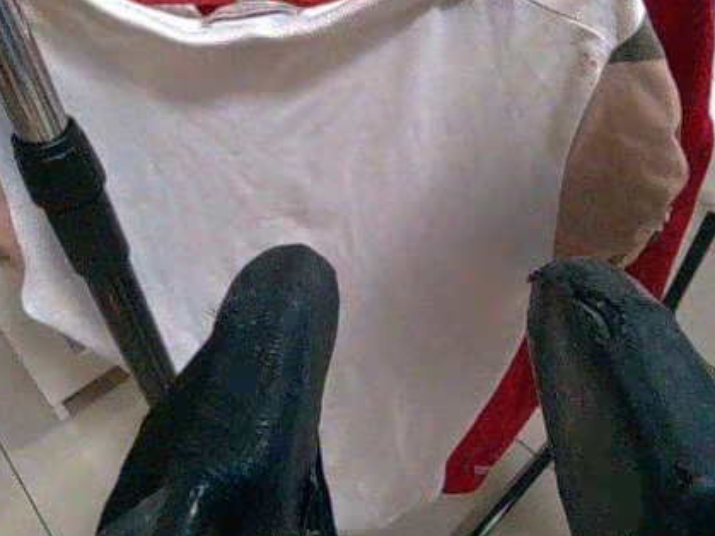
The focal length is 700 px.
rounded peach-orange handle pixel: Not in this picture.
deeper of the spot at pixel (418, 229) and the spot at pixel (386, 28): The spot at pixel (418, 229).
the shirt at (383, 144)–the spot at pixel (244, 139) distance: 70 millimetres.
